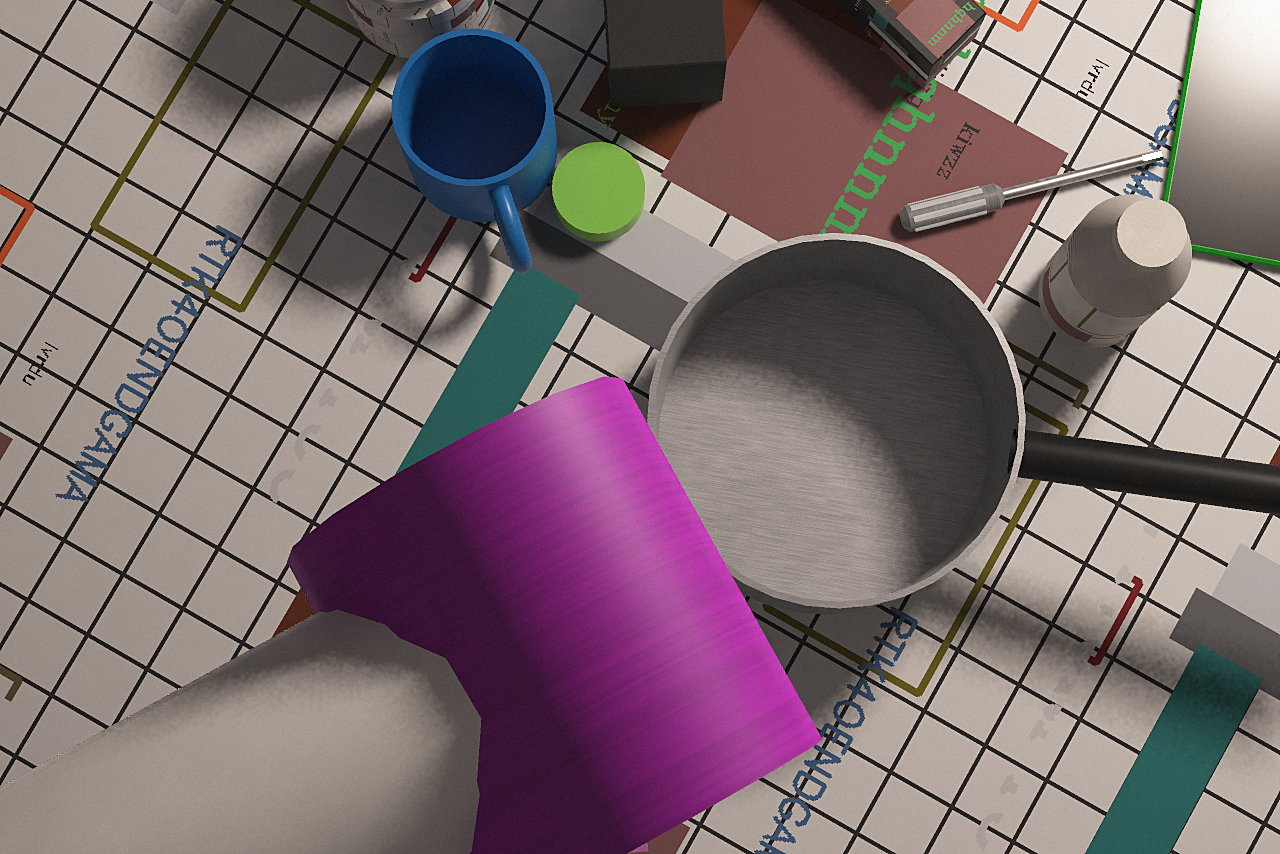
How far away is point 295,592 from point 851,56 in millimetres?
377

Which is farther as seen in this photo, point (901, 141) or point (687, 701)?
point (901, 141)

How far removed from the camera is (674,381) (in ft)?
4.402

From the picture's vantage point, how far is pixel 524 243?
128.7cm

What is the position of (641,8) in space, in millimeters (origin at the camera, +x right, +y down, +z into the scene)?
(1, -194, 1291)

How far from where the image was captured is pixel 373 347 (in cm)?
134.8

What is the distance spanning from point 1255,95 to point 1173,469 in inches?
8.93

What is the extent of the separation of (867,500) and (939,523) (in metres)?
0.036

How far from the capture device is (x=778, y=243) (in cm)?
125.8

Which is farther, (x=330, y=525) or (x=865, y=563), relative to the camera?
(x=865, y=563)

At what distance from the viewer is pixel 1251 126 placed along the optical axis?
53.28 inches

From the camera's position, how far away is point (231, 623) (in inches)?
52.41

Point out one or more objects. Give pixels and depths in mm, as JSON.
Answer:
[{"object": "mug", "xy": [478, 130], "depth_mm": 1357}, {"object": "bottle", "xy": [1115, 270], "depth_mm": 1221}]

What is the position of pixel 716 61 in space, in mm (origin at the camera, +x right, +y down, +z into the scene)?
(35, -169, 1288)

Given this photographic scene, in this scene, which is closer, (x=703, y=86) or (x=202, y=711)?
(x=202, y=711)

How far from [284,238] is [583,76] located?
166mm

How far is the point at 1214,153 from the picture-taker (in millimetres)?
1352

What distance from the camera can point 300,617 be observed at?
133.2 cm
